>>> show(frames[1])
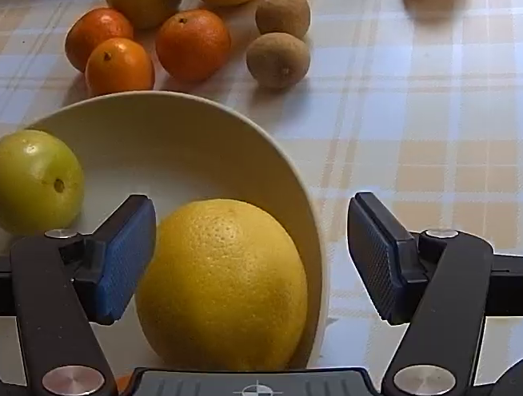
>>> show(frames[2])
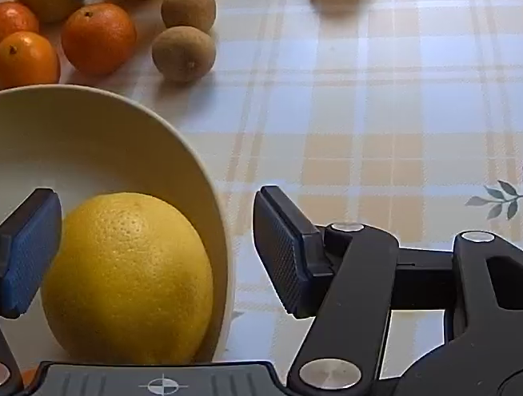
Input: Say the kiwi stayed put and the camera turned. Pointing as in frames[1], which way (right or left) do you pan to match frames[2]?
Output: right
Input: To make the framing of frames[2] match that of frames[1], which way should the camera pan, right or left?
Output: left
